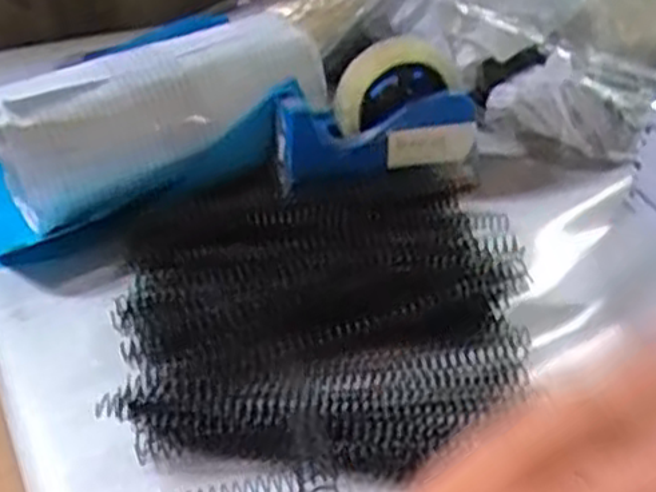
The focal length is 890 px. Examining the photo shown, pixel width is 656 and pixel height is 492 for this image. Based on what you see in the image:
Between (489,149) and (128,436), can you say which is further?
(489,149)

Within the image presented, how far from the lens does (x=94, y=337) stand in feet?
1.89

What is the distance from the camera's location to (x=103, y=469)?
1.587 ft

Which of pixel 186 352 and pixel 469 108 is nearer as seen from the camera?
pixel 186 352

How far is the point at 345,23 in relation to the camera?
814mm

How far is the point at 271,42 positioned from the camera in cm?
69.5

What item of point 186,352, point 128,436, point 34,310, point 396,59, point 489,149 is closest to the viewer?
point 128,436

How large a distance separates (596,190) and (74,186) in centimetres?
40.8

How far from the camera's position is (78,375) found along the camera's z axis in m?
0.56

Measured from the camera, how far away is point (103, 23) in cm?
106.5

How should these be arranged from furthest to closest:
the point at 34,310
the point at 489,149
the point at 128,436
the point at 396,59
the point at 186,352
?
1. the point at 489,149
2. the point at 396,59
3. the point at 34,310
4. the point at 186,352
5. the point at 128,436

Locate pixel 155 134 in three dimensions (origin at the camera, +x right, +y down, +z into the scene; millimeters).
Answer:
(-129, -84, 676)

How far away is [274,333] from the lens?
54.3cm

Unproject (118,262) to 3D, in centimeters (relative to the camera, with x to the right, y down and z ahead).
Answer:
(-14.8, 1.2, 63.6)

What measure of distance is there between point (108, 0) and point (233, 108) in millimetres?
416

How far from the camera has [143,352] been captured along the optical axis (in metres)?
0.55

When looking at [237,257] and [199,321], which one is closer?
[199,321]

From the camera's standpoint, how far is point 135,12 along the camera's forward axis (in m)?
1.09

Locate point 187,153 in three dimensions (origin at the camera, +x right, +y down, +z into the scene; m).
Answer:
(-0.107, -0.071, 0.690)

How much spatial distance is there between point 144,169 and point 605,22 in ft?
1.34

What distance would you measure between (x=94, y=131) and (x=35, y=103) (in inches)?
1.83

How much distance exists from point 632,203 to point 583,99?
95 mm
